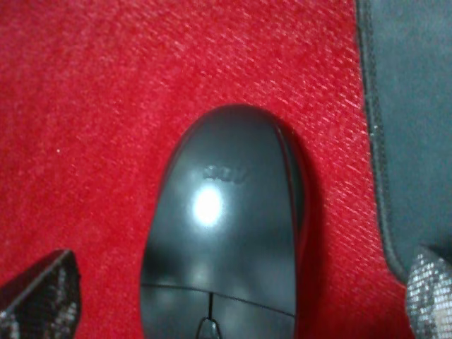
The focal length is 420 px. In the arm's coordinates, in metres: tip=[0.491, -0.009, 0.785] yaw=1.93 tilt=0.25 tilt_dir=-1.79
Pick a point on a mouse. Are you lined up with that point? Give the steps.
Mouse: pixel (226, 226)
Going straight down, the gripper lands at: (249, 255)
Gap right in the picture ~ -0.007 m
Gap up in the picture ~ 0.009 m
Picture right, in the arm's axes = (cos(yaw), sin(yaw)) = (cos(1.93), sin(1.93)) = (-0.352, 0.936)
Picture up, in the arm's axes = (-sin(yaw), cos(yaw)) = (-0.936, -0.352)
Move = gap right * picture right + gap up * picture up = -0.007 * (-0.352, 0.936) + 0.009 * (-0.936, -0.352) = (-0.006, -0.010) m
Goal = tip + move = (0.491, -0.009) + (-0.006, -0.010) = (0.485, -0.019) m
Length of the move = sqrt((-0.006)**2 + (-0.010)**2) = 0.012 m
Lined up (within 0.02 m)? 0.012 < 0.02, so yes
